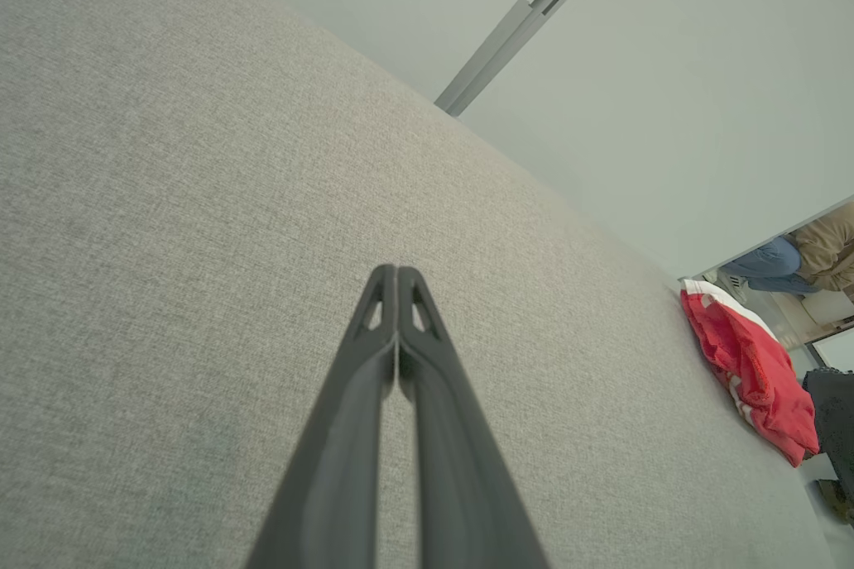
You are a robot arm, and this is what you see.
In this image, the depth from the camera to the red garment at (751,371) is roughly 43cm.
